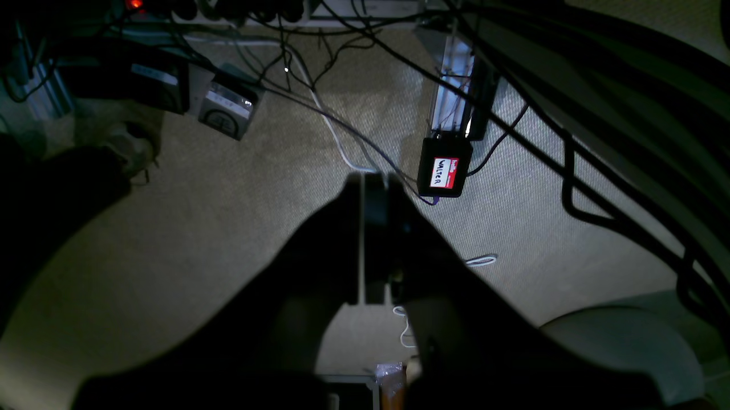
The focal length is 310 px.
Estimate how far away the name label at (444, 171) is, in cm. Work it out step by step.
Physical size ~ 6.7 cm
Endpoints: (441, 187), (447, 158)
Apparent size = sqrt((447 - 441)**2 + (187 - 158)**2) = 30 px
Depth = focal length * physical size / apparent size = 310 * 6.7 / 30 = 69.2 cm
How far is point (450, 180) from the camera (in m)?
0.676
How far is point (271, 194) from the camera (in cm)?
73.3
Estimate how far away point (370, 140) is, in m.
0.660
